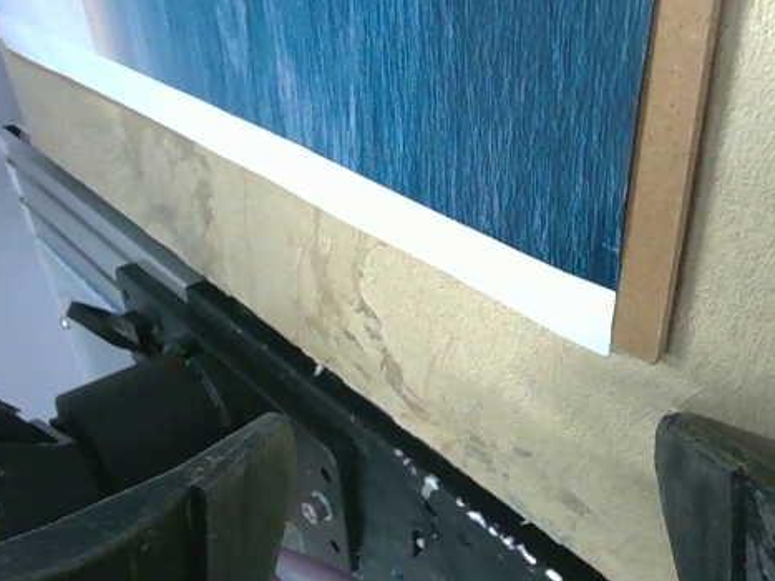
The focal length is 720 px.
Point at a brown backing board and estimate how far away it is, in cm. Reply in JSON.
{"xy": [696, 24], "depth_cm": 11.0}
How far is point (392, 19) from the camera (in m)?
0.160
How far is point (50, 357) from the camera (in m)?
0.564
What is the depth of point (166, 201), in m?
0.312
